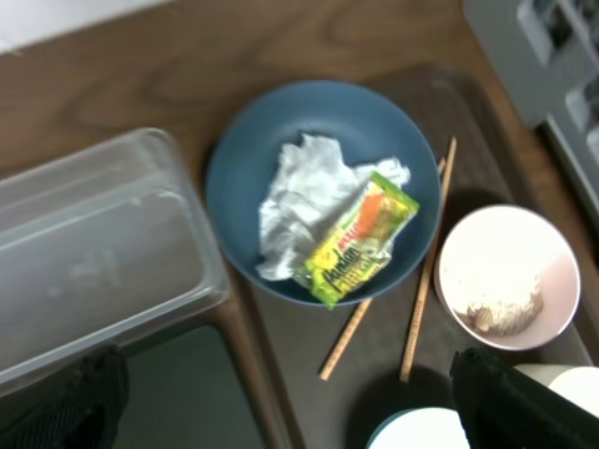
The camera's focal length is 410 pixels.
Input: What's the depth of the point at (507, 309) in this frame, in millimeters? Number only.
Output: 364
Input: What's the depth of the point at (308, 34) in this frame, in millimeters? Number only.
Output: 441
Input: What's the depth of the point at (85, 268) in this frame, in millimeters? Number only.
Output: 371
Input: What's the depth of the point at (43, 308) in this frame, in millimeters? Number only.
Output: 363
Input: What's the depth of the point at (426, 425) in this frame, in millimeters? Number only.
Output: 321
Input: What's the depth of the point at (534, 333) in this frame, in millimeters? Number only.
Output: 348
